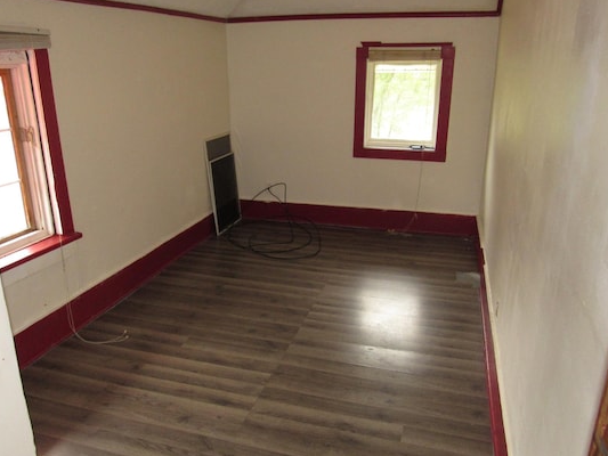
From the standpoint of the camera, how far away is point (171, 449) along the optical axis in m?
2.46

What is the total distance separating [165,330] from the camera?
11.6ft

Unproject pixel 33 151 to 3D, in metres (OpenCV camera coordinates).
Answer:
(-1.64, -0.47, 3.24)

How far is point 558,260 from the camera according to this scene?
65.6 inches

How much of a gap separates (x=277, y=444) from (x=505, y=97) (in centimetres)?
272

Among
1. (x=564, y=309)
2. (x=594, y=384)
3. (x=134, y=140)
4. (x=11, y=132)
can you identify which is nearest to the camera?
(x=594, y=384)

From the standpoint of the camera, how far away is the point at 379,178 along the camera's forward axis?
5500 millimetres

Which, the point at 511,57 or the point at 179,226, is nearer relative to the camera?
the point at 511,57

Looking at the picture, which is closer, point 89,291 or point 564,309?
point 564,309

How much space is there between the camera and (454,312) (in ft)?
12.4

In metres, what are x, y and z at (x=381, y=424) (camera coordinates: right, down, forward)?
(0.38, 0.97, 2.64)

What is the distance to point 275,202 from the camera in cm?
587

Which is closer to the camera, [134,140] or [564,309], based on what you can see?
[564,309]

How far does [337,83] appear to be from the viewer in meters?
5.33

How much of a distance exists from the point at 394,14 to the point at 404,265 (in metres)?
2.30

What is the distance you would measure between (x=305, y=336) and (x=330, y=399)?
0.68 meters

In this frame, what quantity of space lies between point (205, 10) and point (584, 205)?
4263 mm

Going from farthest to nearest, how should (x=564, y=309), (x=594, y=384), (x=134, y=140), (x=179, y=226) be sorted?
(x=179, y=226) → (x=134, y=140) → (x=564, y=309) → (x=594, y=384)

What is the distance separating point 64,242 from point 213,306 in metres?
1.11

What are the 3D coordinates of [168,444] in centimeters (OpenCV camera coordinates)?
(-64, 102, 249)

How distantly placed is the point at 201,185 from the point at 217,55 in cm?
130

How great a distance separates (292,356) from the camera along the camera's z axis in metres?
3.24

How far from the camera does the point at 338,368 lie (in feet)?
10.2
